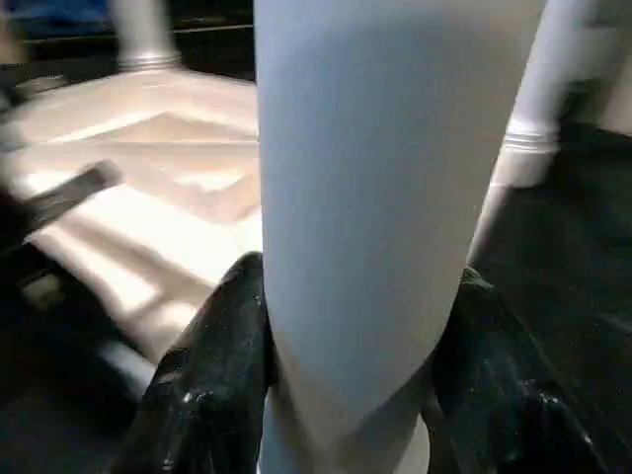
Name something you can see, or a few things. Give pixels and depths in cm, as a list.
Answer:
- tube (376, 148): 5.0 cm

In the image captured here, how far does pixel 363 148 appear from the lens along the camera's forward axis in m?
0.050

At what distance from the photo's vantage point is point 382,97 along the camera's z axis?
0.155 feet

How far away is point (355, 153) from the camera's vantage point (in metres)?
0.051

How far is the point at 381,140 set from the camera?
5.0 centimetres

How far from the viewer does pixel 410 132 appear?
0.049m

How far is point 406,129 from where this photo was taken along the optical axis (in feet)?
0.161
